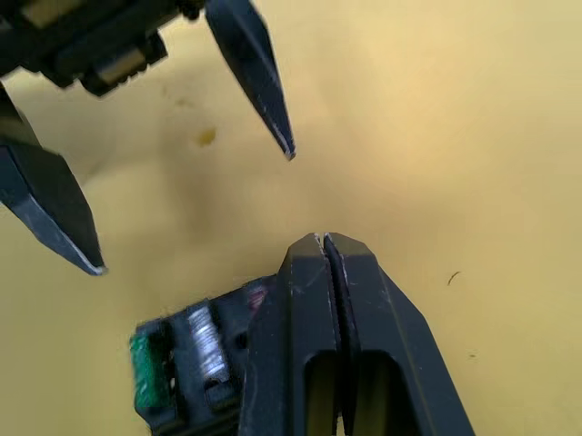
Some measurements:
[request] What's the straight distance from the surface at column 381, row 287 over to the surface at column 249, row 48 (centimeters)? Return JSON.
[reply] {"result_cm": 8.8}
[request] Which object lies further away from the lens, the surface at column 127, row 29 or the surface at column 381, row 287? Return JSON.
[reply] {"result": "surface at column 127, row 29"}
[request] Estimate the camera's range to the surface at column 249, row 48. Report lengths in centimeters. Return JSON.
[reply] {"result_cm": 11.7}
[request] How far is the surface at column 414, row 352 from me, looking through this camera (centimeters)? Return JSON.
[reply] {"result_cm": 6.0}
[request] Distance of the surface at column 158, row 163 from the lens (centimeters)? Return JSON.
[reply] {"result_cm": 18.0}
